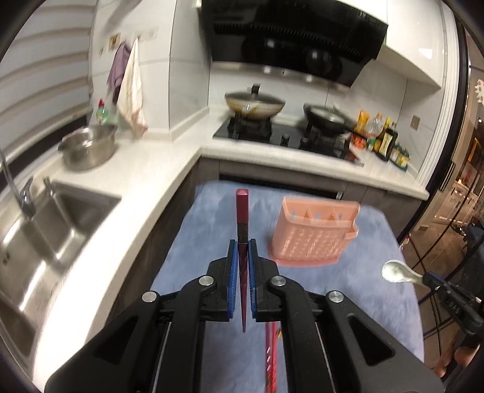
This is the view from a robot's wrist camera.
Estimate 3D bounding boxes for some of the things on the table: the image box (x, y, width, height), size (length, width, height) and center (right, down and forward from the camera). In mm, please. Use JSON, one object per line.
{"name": "pink plastic utensil holder", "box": [271, 197, 89, 70], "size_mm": [197, 76, 145], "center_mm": [163, 86, 382]}

